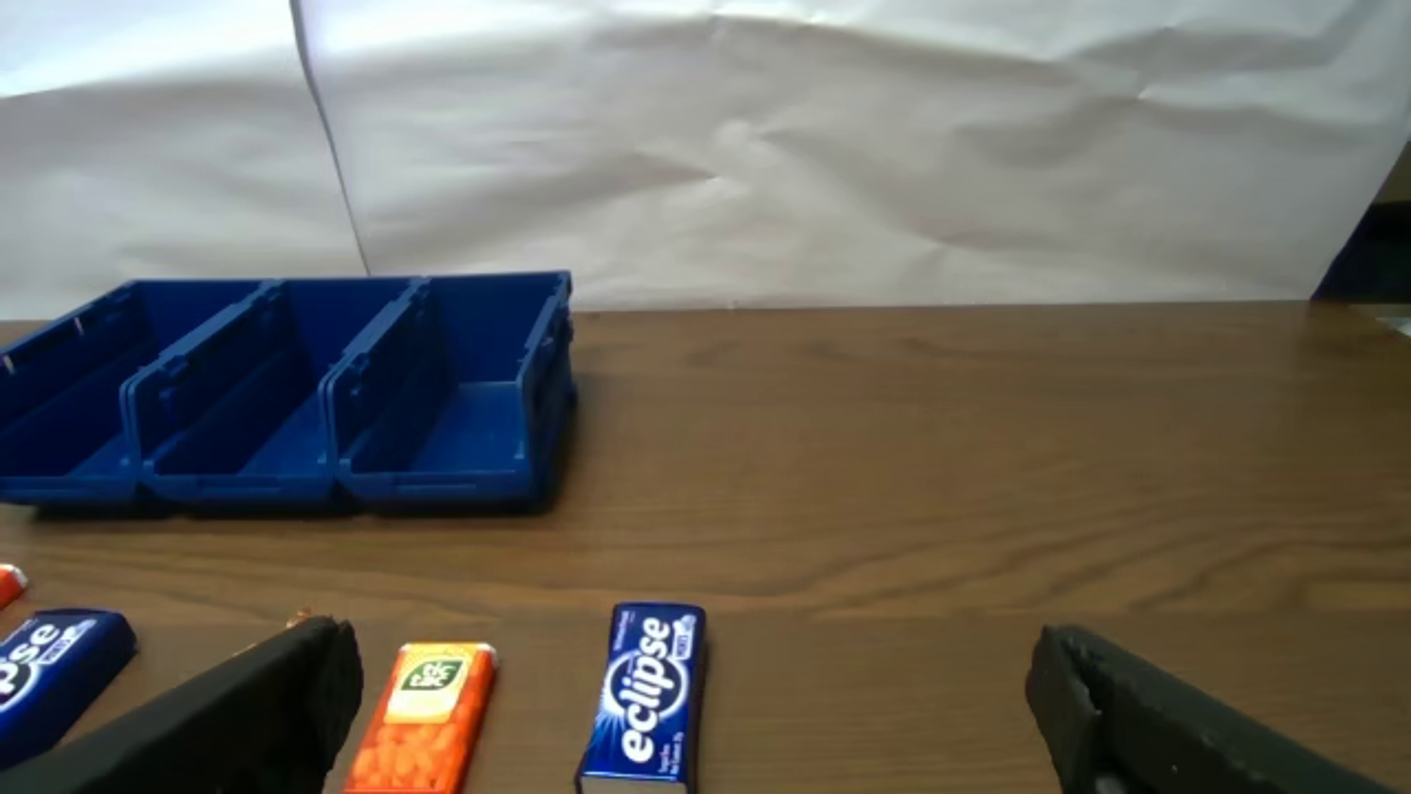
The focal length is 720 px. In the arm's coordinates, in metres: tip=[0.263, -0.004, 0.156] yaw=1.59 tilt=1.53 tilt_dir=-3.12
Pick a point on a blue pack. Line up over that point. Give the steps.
Blue pack: pixel (642, 695)
Where the gripper would land: below the picture
Offset right in the picture ~ -0.028 m
Offset up in the picture ~ 0.103 m
Picture right, in the arm's axes = (cos(yaw), sin(yaw)) = (cos(1.59), sin(1.59)) = (-0.019, 1.000)
Picture up, in the arm's axes = (-sin(yaw), cos(yaw)) = (-1.000, -0.019)
Move = offset right * picture right + offset up * picture up = -0.028 * (-0.019, 1.000) + 0.103 * (-1.000, -0.019) = (-0.102, -0.030) m
New position = tip + move = (0.263, -0.004) + (-0.102, -0.030) = (0.161, -0.034) m
Length of the move = sqrt((-0.102)**2 + (-0.030)**2) = 0.106 m
Already lined up (within 0.02 m)? 0.106 >= 0.02, so no
